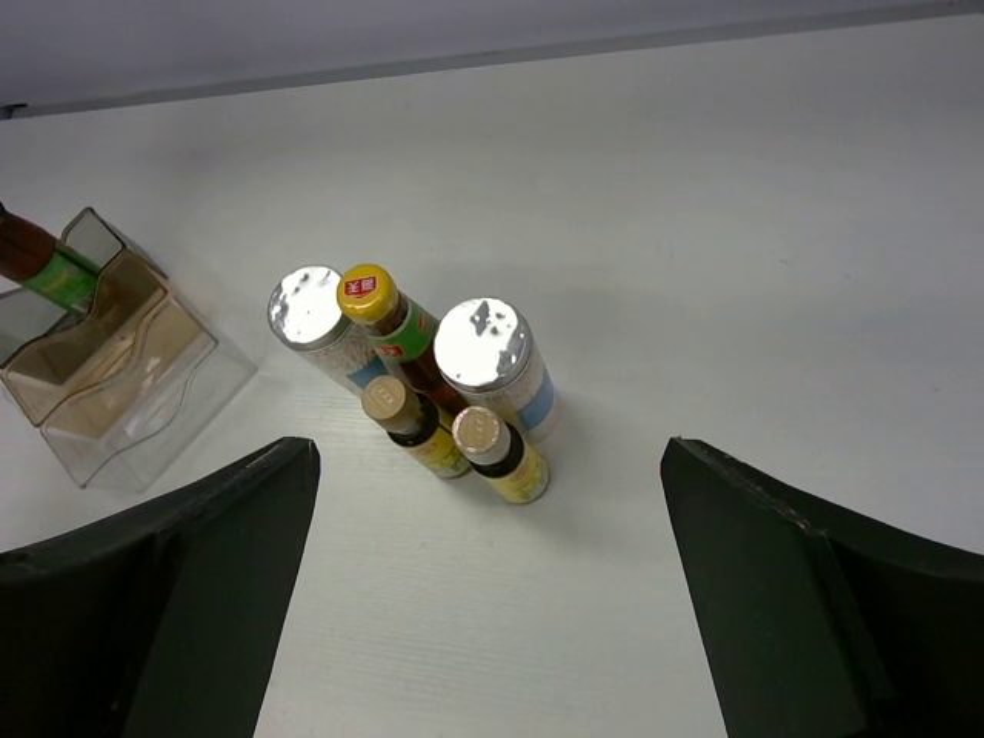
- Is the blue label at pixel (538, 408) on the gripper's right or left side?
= right
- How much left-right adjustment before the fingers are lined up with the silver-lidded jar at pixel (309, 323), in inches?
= 4.4 left
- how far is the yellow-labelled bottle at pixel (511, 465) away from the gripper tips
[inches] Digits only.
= 8.5
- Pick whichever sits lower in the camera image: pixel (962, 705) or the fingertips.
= pixel (962, 705)
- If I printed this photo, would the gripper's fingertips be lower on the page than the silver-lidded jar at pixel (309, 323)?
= yes
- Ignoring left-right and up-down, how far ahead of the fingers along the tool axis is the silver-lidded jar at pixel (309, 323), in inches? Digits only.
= 7.4
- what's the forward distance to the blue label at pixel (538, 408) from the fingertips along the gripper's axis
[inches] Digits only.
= 6.5
